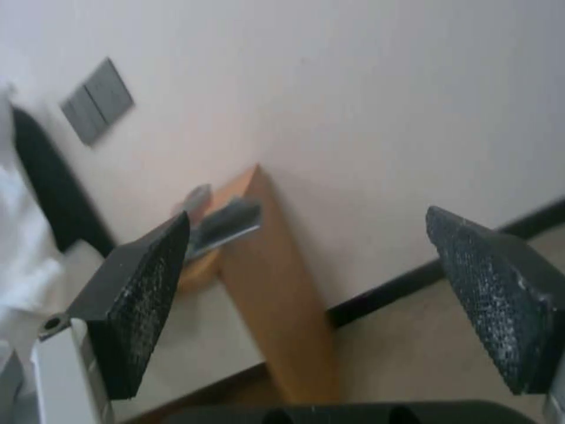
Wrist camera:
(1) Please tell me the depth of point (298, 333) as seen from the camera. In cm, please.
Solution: Around 61.0cm.
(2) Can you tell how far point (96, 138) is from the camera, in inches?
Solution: Around 28.6in.
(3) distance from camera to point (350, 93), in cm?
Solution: Around 63.7cm.
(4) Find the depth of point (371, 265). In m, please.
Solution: Around 0.784m.
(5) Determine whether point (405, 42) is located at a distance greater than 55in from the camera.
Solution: No.
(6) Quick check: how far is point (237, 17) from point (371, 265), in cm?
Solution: Around 56.9cm.
